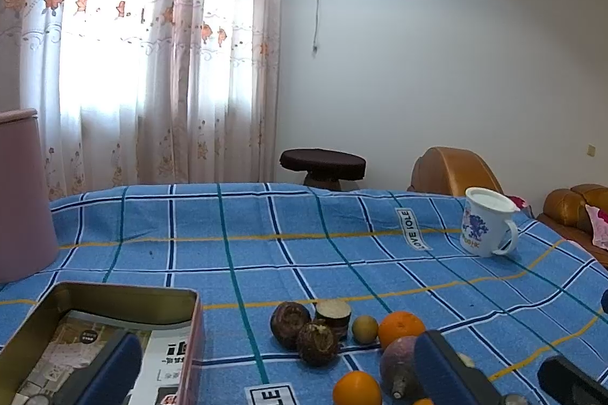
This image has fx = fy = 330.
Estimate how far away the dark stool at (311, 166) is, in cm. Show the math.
Real size ≈ 58.2 cm
Edge pixels: (280, 161), (364, 175)
Size in the image = √((364 − 280)² + (175 − 161)²) = 85 px
Depth = focal length × real size / size in the image = 330 × 58.2 / 85 = 226.0 cm
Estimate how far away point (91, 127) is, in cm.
108.1
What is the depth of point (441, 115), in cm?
219.8
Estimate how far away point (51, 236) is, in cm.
39.0
